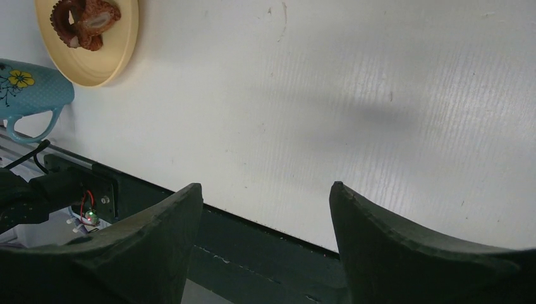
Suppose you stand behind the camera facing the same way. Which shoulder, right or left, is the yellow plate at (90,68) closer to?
left
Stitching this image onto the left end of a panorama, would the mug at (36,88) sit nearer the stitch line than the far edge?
no
